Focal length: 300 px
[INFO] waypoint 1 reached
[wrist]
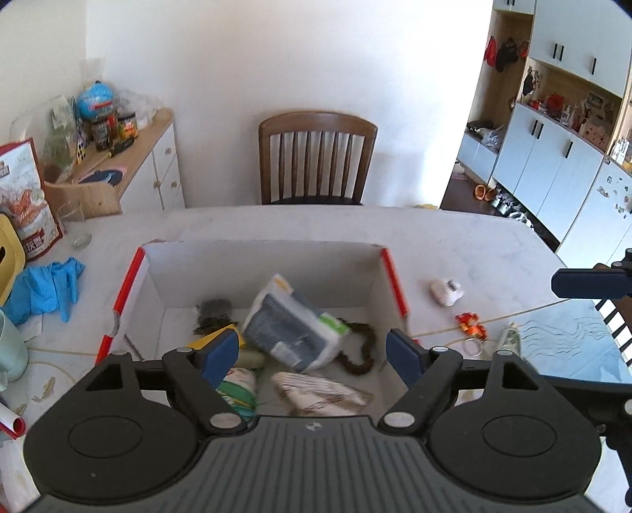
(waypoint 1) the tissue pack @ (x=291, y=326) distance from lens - 12 inches
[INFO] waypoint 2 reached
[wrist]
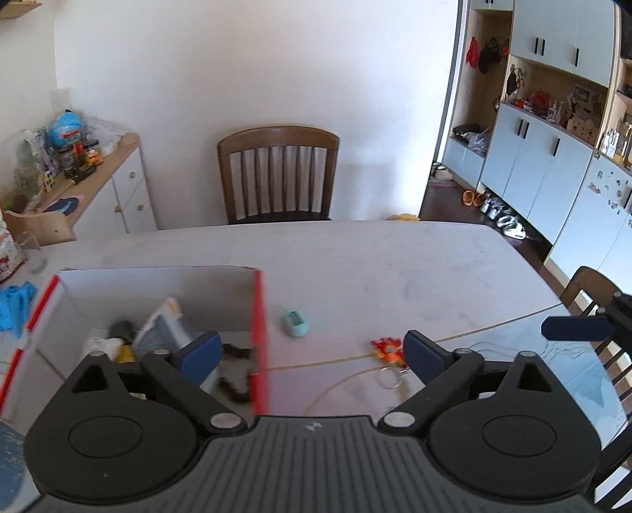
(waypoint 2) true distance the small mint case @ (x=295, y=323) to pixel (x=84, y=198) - 26 inches
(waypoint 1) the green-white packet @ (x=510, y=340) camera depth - 14 inches
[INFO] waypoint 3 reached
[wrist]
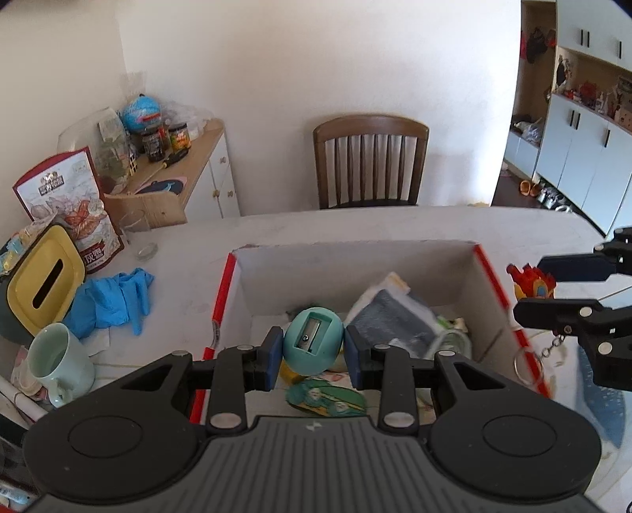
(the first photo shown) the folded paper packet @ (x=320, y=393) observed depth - 10 inches
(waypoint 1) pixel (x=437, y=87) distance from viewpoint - 40 inches
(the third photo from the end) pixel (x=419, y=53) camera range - 36 inches
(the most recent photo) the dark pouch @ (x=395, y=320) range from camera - 11 inches
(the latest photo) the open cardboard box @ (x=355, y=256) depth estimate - 13 inches
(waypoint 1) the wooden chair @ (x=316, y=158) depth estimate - 44 inches
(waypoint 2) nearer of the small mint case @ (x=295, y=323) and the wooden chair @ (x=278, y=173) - The small mint case
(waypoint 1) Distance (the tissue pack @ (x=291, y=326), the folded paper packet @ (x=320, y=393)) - 3 inches
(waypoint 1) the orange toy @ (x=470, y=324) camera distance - 15 inches
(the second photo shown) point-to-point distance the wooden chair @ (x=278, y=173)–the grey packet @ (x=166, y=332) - 37 inches
